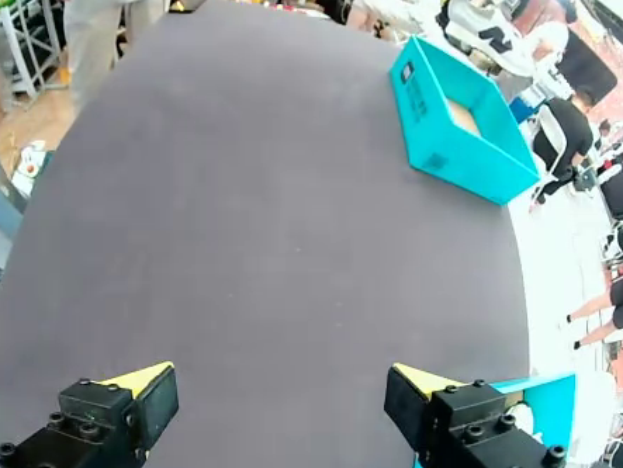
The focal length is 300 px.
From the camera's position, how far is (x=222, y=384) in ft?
0.999

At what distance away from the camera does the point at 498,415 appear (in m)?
0.061

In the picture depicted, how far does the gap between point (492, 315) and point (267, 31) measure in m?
0.844

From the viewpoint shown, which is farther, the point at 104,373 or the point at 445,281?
the point at 445,281

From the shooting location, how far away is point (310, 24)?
2.412 ft

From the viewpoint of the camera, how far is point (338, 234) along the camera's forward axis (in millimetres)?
439

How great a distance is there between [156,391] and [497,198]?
0.737 m

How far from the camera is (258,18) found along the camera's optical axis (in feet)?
2.218

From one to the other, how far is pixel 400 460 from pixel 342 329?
223 millimetres

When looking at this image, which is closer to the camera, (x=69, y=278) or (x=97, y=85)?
(x=69, y=278)

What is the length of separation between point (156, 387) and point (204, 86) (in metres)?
0.554

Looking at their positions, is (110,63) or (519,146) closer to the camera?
(519,146)

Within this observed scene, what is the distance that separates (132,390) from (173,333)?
0.892 feet

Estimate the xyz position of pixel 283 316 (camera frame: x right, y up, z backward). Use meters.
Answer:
(-0.035, -0.105, -0.363)

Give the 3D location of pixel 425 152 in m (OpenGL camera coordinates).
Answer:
(0.218, 0.158, -0.523)

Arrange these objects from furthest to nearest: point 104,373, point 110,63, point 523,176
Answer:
point 110,63
point 523,176
point 104,373

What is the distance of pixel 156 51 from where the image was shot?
0.510m

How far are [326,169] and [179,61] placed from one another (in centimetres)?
40.1

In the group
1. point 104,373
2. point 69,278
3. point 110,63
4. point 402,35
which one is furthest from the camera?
point 402,35

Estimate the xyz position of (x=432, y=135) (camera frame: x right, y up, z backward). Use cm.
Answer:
(22.5, 18.5, -49.7)

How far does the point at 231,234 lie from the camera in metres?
0.387

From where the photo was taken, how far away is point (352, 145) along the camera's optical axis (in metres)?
0.532

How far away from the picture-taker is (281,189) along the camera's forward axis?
442 millimetres
